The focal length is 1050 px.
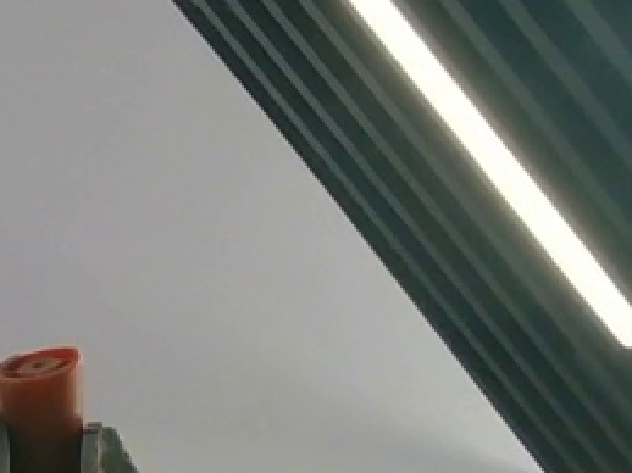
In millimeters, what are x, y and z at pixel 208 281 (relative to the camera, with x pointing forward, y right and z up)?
(883, -92, -38)

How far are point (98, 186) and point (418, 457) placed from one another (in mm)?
358

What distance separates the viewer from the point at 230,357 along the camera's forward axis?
881 millimetres

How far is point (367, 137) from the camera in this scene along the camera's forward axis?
116.18 inches

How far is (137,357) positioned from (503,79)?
175.7cm

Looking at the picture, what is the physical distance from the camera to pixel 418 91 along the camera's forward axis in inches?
105.02

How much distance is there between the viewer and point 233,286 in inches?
35.03

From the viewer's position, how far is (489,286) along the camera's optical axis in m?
2.968

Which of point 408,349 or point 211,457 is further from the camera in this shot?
point 408,349

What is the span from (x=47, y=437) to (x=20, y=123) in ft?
2.474

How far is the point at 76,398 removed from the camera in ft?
0.452

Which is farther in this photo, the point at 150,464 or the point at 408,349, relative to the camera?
the point at 408,349

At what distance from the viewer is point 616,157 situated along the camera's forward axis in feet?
7.861

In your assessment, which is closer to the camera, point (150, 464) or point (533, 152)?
point (150, 464)

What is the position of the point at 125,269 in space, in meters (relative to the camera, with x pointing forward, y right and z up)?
(0.859, -0.158, -0.027)

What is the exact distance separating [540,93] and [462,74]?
0.200 metres

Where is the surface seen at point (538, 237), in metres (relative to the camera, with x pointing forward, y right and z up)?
(2.617, 0.492, -0.008)

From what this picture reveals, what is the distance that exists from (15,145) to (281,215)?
0.233 metres

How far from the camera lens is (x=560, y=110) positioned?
2.412 metres

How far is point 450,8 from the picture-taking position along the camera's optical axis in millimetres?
2433

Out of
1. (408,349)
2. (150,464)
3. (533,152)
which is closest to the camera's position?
(150,464)

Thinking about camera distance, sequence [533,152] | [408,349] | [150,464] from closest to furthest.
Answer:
[150,464] < [408,349] < [533,152]

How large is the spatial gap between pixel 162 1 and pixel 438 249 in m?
2.200
